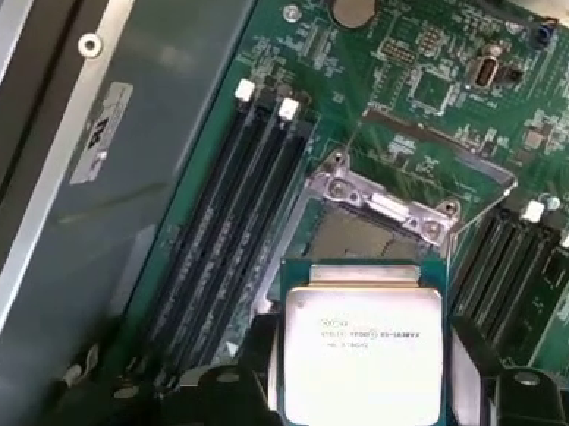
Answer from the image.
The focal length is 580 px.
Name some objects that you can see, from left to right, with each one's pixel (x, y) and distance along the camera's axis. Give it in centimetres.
black memory slot: [198, 234], 27.0 cm
black memory slot: [219, 256], 26.8 cm
black memory slot: [235, 132], 26.4 cm
black memory slot: [245, 261], 26.6 cm
silver metal bracket: [335, 180], 26.0 cm
black memory slot: [464, 281], 26.6 cm
black memory slot: [528, 262], 26.4 cm

